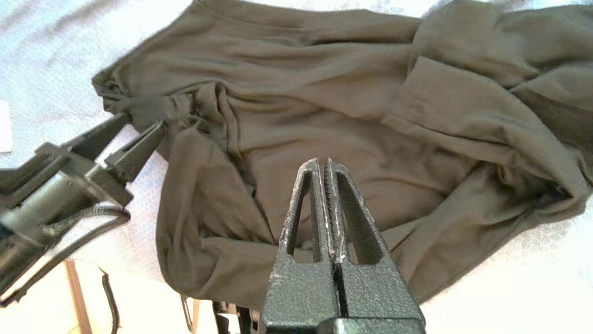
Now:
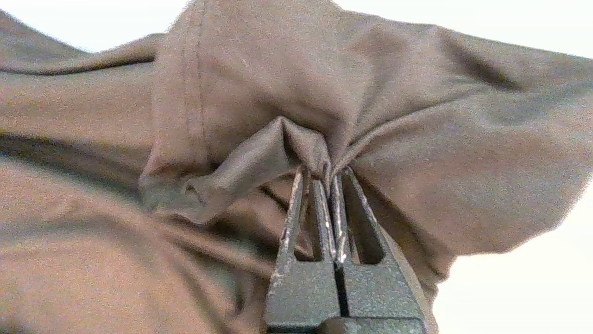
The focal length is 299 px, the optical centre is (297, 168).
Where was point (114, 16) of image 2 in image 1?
[120, 47]
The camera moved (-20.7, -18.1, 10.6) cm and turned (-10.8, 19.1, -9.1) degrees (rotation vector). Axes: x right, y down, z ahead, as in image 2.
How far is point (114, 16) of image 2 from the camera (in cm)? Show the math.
In image 1: (120, 47)
Lens distortion: small
Corrected for the turn = (120, 47) rotated by (10.8, -19.1, 9.1) degrees = (-57, -136)
Disparity in x = -57 - 114 = -171 px
Pixels from centre = -57 - 297 = -354 px
Depth = (focal length * move right - pixels from centre * move ahead) / disparity = (299 * (-20.7) - (-354) * 10.6) / (-171) = (-6189.3 - (-3752.4)) / (-171) = -2436.9 / (-171) = 14.3 cm
